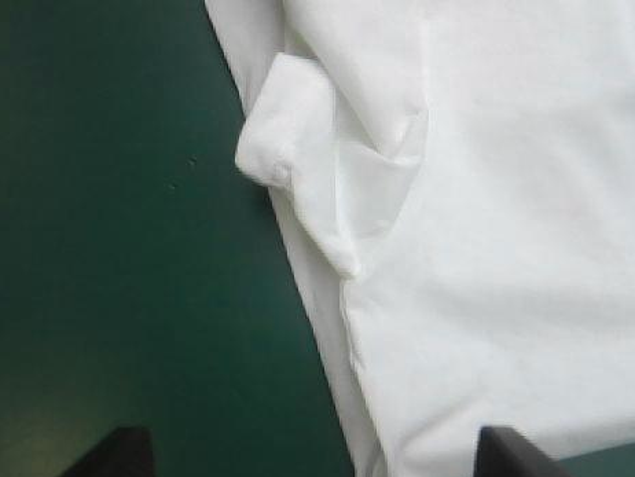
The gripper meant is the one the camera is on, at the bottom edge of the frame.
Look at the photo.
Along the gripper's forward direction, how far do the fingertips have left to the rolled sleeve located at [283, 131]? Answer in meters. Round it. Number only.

0.15

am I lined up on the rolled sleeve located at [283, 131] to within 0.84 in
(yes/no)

no

